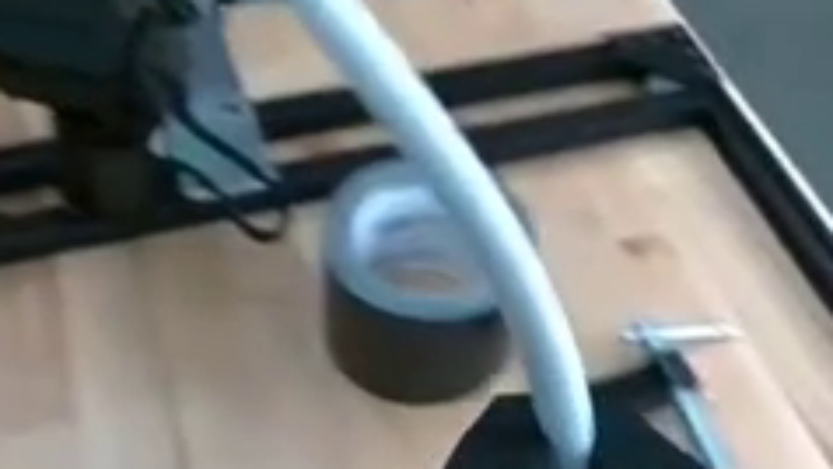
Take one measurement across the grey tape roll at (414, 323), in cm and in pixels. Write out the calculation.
True size ≈ 11.8 cm
Edge pixels: (342, 187), (447, 396)
Size in pixels = √((447 − 342)² + (396 − 187)²) = 234 px
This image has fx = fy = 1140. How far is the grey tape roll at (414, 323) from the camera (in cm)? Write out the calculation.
Depth = focal length × true size ÷ size in pixels = 1140 × 11.8 ÷ 234 = 57.5 cm
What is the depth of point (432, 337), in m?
0.538
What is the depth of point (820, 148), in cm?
192.9
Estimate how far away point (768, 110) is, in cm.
198.3
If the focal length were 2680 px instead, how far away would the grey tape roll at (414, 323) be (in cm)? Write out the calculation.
Depth = focal length × true size ÷ size in pixels = 2680 × 11.8 ÷ 234 = 135.1 cm
